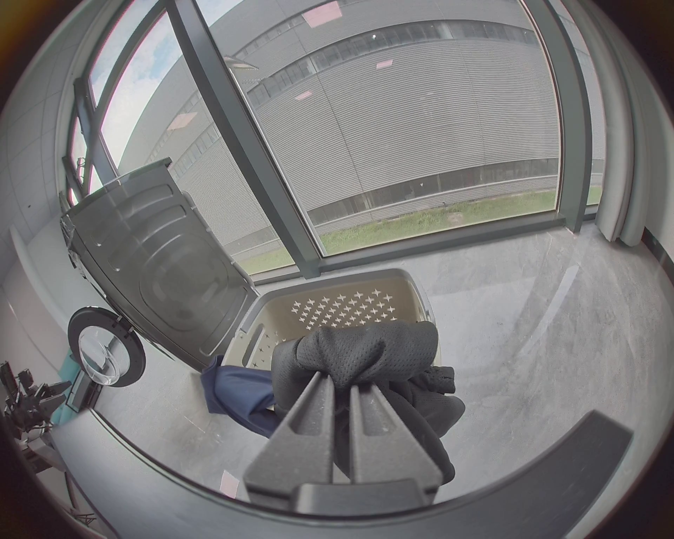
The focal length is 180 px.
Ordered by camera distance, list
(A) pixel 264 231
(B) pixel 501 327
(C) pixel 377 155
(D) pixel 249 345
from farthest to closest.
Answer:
(A) pixel 264 231, (C) pixel 377 155, (B) pixel 501 327, (D) pixel 249 345

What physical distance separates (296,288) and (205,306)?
0.363 m

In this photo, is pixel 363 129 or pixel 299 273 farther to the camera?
pixel 299 273

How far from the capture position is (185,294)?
460mm

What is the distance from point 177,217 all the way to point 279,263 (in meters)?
0.752

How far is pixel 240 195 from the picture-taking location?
2.962 ft

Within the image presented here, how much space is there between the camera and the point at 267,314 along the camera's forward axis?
0.437m

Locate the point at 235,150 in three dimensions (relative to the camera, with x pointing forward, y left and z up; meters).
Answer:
(0.603, 0.411, 0.483)

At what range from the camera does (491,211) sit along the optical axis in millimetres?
728

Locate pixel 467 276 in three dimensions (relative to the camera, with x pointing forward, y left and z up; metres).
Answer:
(0.652, -0.538, -0.031)

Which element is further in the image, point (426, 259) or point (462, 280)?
point (426, 259)

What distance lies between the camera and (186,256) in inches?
18.98

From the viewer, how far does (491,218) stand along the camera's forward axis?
2.461 feet

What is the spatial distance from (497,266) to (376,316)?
2.044 ft

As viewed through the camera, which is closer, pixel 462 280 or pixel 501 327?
pixel 501 327

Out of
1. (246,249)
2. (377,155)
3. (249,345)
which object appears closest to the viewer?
(249,345)

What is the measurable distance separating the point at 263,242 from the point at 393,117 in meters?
0.970

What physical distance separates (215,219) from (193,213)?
618 millimetres

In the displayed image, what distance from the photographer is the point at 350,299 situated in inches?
16.04

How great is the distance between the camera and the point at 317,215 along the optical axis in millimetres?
935

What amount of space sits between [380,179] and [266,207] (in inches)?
20.64

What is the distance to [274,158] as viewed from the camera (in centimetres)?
76.3

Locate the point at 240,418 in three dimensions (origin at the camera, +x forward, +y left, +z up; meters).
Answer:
(0.255, 0.179, -0.279)
